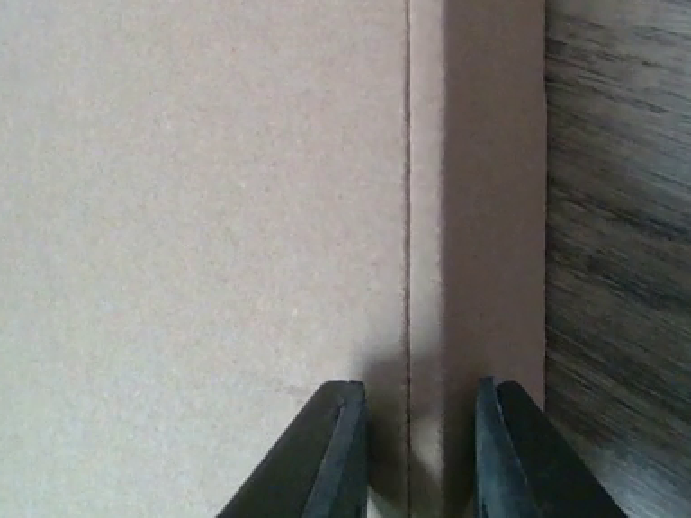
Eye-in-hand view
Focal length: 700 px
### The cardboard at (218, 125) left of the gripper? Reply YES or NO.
YES

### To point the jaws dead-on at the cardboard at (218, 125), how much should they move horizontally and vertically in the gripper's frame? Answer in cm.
left 3.2 centimeters and up 3.1 centimeters

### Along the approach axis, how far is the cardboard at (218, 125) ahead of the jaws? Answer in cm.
3.0 centimeters

